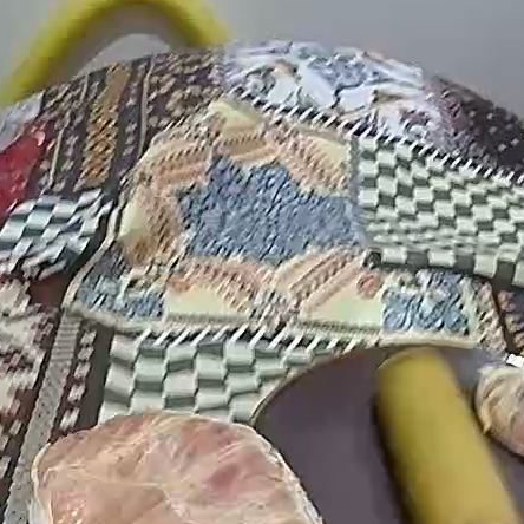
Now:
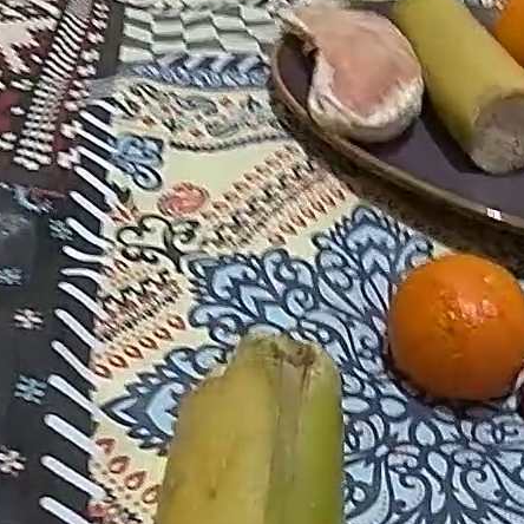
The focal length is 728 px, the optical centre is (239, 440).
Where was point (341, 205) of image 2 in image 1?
out of view
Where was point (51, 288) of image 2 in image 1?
out of view
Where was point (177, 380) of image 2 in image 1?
out of view
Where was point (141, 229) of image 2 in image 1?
out of view
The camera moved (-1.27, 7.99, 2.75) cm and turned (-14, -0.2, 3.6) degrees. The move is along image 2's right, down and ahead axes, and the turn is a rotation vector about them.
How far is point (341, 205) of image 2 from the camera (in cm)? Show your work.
Same point in image 1: out of view, so can't triangulate
Depth ≈ 20.9 cm
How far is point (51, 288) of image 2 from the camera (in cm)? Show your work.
Same point in image 1: out of view, so can't triangulate
Depth ≈ 17.7 cm
